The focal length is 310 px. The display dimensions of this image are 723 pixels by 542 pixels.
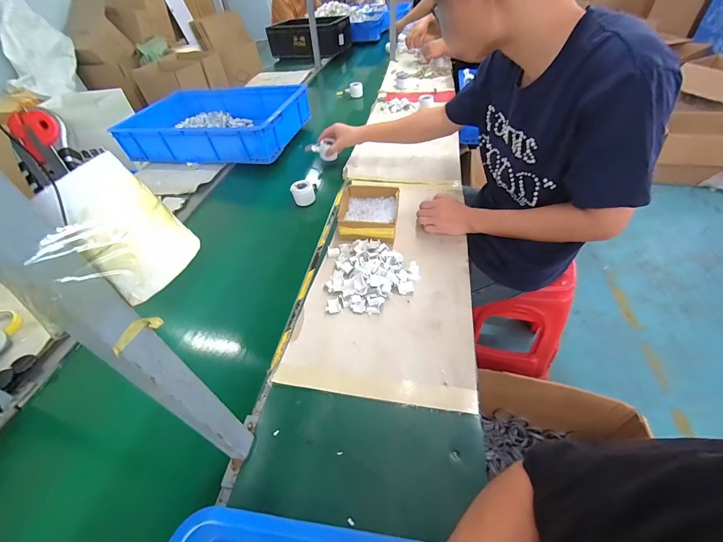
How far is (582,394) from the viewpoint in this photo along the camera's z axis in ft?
2.91

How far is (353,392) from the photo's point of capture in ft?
1.64

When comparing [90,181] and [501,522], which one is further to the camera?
[501,522]

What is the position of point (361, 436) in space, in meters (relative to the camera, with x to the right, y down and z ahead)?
(0.000, 0.241, 0.456)

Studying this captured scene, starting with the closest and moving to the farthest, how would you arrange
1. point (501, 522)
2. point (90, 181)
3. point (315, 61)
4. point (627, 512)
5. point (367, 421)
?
point (627, 512), point (90, 181), point (501, 522), point (367, 421), point (315, 61)

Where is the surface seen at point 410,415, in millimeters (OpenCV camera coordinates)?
(74, 219, 473)

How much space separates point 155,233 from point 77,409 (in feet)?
2.06

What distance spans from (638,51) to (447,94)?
1.17 m

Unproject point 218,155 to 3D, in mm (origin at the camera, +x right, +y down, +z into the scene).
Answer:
(-488, -391, 1075)

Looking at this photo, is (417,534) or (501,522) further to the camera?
(417,534)

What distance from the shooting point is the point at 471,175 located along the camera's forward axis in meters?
1.33

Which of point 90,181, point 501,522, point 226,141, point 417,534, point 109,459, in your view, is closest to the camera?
point 90,181

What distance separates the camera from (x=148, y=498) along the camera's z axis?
0.69m

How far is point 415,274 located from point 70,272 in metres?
0.55

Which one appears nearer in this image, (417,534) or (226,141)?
(417,534)

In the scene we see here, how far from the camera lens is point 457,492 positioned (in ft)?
1.33

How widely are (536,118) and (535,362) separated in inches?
31.32

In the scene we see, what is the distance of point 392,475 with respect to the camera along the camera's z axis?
0.42 m

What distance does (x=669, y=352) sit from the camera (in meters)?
1.37

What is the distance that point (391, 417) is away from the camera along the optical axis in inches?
18.61

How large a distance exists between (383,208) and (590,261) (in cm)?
140.2

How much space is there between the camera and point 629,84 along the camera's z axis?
0.45m

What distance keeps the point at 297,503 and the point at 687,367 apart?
1.71 metres
